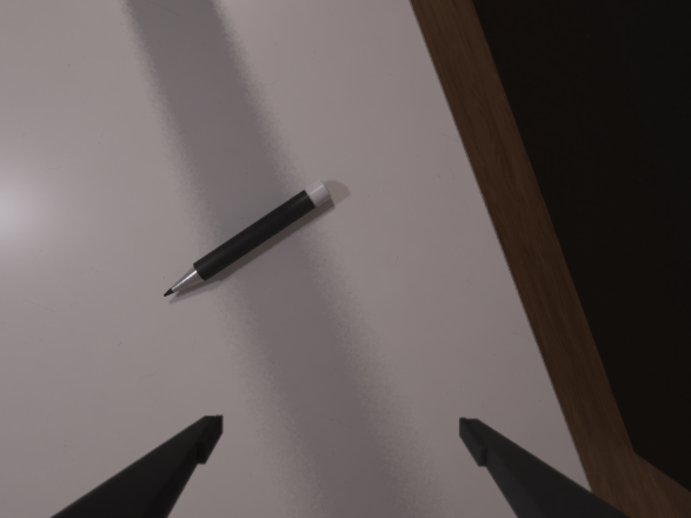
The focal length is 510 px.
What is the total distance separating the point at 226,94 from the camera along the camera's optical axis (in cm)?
39.6

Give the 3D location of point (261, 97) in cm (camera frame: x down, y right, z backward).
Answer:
(-12.5, -6.5, -39.8)

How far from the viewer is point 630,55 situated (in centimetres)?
66.0

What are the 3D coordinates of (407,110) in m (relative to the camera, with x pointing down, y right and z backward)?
(-0.117, 0.049, -0.406)

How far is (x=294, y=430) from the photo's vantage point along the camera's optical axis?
0.417 metres

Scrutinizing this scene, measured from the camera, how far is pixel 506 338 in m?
0.424

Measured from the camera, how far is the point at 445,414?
0.425 metres

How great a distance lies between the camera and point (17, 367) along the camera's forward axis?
39.8cm

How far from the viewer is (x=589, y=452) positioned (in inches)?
43.06

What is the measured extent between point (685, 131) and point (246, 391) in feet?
1.935

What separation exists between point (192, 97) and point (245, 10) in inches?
3.04

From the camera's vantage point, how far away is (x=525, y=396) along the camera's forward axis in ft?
1.406

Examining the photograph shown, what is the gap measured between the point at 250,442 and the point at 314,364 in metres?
0.082

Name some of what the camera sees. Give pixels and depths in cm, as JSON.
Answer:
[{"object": "marker", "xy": [253, 236], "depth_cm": 38.8}]
